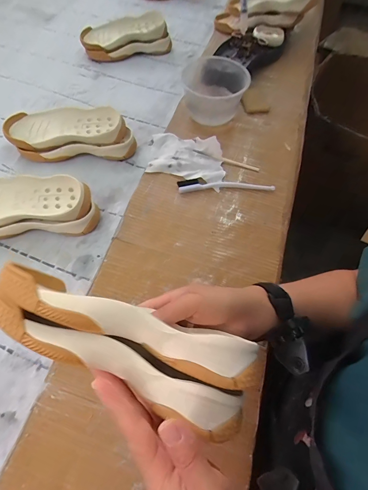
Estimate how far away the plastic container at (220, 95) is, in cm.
58.7
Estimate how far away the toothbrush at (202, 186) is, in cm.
51.6
